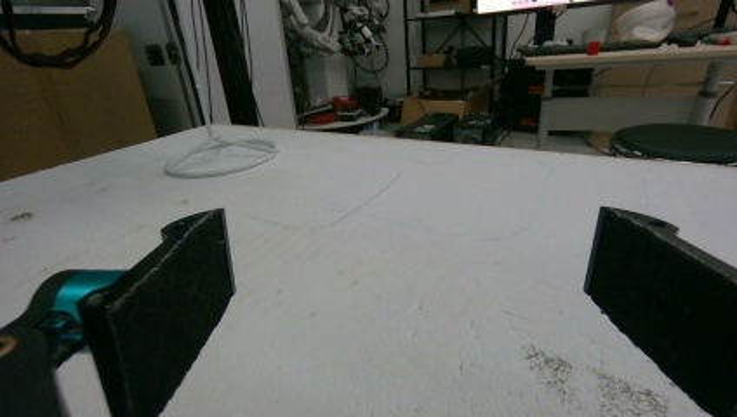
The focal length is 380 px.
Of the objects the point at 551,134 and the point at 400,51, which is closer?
the point at 551,134

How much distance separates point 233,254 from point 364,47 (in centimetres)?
268.6

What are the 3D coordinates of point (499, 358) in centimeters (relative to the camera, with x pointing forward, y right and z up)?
(16.0, 5.6, -6.4)

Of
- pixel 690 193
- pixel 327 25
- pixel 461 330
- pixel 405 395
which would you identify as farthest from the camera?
pixel 327 25

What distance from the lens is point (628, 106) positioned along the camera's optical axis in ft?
5.024

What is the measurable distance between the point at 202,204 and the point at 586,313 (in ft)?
1.025

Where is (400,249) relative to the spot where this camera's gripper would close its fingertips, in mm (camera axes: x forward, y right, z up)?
(135, 13, -20)

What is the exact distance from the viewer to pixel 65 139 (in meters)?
1.253

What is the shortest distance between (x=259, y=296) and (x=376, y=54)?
118.83 inches

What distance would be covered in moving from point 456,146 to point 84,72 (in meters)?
1.419

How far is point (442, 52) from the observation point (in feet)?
8.928

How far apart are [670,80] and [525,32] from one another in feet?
3.474

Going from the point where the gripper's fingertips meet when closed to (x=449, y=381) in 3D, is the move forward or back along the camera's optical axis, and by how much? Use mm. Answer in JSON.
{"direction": "forward", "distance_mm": 40}

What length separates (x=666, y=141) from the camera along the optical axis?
0.937 meters

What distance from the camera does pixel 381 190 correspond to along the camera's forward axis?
1.120ft

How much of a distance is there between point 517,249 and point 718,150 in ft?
3.112

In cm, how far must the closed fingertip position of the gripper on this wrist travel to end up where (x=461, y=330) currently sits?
8.9

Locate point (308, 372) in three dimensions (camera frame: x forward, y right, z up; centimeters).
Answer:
(16.3, -2.6, -7.1)

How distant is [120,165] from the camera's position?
50.0 cm

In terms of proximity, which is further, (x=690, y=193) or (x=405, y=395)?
(x=690, y=193)

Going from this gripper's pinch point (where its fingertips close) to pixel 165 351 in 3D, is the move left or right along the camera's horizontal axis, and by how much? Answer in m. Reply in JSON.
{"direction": "left", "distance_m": 0.044}

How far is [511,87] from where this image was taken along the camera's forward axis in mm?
2545

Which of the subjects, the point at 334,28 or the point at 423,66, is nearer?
the point at 334,28

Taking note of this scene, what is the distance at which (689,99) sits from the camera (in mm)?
1413

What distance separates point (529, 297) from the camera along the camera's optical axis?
193 millimetres

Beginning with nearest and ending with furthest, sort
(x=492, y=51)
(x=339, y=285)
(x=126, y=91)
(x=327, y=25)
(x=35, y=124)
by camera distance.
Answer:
(x=339, y=285) < (x=35, y=124) < (x=126, y=91) < (x=327, y=25) < (x=492, y=51)

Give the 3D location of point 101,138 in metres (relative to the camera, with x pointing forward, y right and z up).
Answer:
(1.357, -0.963, 0.253)
